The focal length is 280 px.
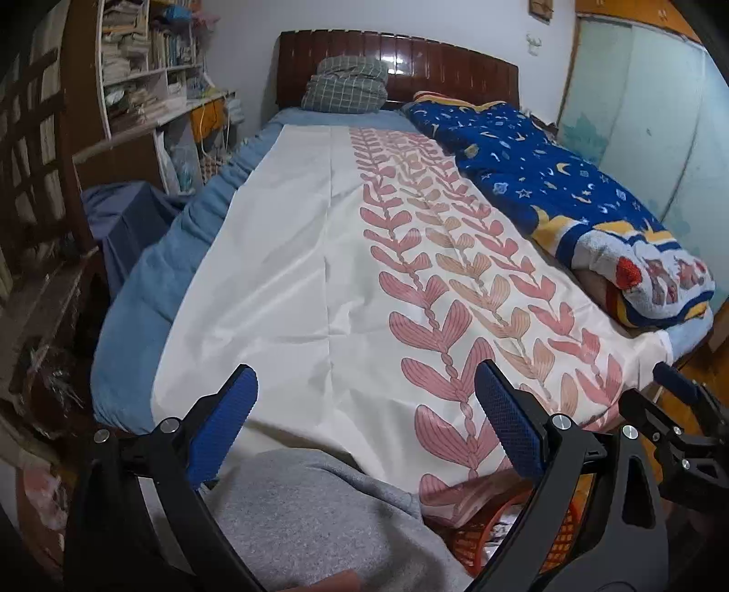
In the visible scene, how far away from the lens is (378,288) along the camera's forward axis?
1.247ft

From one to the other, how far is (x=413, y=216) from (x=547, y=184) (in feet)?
1.69

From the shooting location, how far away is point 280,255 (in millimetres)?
419

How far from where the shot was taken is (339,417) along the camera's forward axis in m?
0.24

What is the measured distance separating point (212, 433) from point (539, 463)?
0.10 metres

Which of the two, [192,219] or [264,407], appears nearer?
[264,407]

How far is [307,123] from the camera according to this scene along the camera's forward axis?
3.652ft

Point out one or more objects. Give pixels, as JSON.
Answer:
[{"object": "orange mesh basket", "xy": [483, 538]}]

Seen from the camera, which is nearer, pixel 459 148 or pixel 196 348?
pixel 196 348

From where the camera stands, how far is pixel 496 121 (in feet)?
4.14

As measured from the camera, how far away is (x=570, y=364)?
0.29 m

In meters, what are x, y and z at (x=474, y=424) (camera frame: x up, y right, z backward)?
(-0.127, 0.106, -0.232)

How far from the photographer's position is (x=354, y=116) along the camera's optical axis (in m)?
1.28

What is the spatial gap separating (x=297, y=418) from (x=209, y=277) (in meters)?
0.26

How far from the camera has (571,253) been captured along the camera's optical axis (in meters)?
0.45

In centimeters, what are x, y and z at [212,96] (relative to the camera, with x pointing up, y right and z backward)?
(109.0, -84.5, -109.9)

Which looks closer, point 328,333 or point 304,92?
point 328,333

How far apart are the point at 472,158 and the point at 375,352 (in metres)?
0.76
